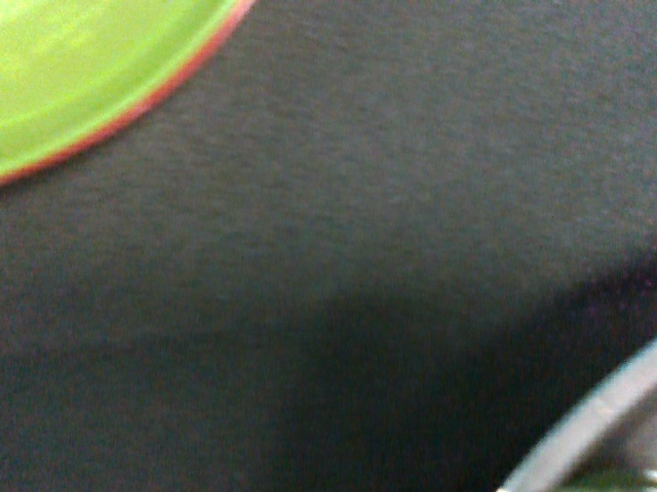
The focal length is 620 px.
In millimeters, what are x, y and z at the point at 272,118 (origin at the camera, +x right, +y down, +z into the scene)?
(-13, -29, 141)

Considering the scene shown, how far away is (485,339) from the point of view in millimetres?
141

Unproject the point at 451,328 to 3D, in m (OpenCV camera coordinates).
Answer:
(0.028, 0.019, 0.142)

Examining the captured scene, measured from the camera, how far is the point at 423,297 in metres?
0.14

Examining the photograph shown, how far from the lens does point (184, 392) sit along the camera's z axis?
143 mm

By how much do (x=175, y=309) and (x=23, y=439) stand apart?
1.79 inches

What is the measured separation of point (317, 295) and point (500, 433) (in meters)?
0.05

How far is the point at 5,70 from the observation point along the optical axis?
13.6 cm

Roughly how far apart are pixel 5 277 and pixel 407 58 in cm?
10.4

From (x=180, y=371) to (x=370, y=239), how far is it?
53mm

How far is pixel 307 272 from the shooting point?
0.14m

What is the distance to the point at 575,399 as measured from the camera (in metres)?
0.14

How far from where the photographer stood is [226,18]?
0.12 meters

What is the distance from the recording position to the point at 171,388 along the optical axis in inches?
5.62

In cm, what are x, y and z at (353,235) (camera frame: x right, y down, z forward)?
(0.5, -0.3, 14.2)

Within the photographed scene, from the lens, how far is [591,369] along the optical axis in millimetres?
141

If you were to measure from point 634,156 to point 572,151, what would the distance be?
0.045ft

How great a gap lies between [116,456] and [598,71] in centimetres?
13.9
